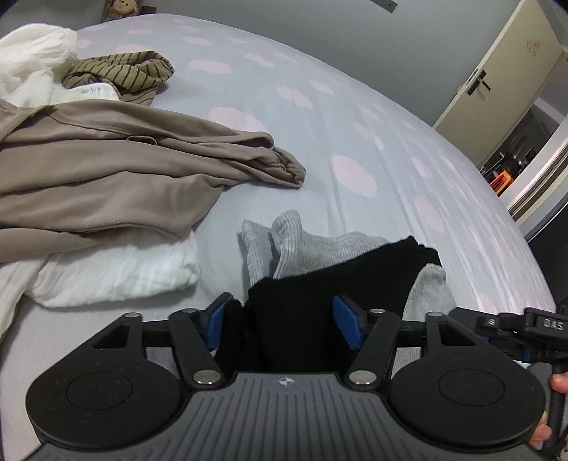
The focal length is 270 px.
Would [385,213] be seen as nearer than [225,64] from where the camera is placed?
Yes

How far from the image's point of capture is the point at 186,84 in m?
0.285

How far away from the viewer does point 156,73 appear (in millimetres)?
231

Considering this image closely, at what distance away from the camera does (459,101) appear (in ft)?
5.061

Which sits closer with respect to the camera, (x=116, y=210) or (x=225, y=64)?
(x=116, y=210)

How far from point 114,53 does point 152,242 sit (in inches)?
15.26

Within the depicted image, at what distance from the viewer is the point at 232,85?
334 mm

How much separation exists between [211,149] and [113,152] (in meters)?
0.083

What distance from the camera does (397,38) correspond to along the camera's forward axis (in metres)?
1.313

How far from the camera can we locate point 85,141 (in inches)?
4.85

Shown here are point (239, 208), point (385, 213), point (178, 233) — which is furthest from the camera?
point (385, 213)

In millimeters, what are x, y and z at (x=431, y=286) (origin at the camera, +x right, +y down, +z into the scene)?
(127, 41, 203)

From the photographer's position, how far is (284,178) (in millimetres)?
233

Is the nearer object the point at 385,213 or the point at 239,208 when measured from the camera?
the point at 239,208

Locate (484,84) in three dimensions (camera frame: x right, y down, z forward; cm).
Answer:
(158.0, -122.2, 137.8)

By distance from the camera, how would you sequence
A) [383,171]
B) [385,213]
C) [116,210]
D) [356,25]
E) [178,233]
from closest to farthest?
[116,210] → [178,233] → [385,213] → [383,171] → [356,25]

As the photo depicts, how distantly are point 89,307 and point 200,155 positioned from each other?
0.141 metres

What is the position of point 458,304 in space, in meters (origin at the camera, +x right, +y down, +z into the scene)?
(0.198, 0.074, 0.249)

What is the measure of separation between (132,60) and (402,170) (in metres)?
0.439

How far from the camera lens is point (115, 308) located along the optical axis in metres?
0.114

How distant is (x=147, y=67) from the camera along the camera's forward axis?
0.221 meters

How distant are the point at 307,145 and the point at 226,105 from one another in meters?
0.110

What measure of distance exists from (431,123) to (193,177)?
2194 mm
